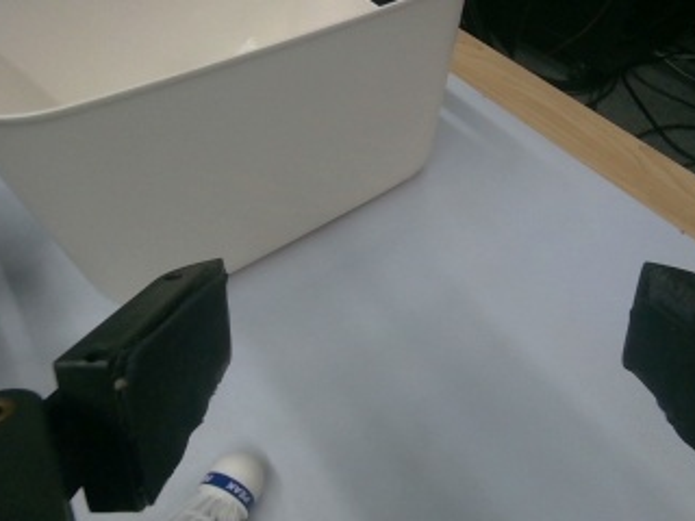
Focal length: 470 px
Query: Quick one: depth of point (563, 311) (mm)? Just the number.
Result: 288
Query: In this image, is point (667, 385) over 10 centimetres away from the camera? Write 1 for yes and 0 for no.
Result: 0
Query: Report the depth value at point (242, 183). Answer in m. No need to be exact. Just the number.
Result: 0.24
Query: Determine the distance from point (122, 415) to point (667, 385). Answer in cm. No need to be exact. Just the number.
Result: 8
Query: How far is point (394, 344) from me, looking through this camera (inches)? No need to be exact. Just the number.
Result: 11
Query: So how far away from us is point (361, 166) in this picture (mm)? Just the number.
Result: 295
